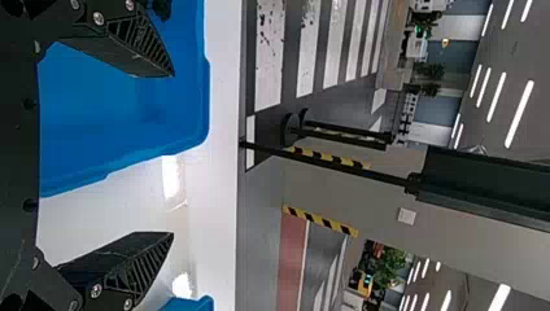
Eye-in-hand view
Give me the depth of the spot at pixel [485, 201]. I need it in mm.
1371 millimeters

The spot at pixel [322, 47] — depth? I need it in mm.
2993 millimeters

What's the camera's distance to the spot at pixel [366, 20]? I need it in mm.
4349 millimeters

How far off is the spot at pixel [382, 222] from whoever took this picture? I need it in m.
2.480 meters

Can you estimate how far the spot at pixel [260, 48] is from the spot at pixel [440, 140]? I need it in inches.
465.4 inches

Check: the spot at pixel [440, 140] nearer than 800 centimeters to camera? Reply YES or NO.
NO

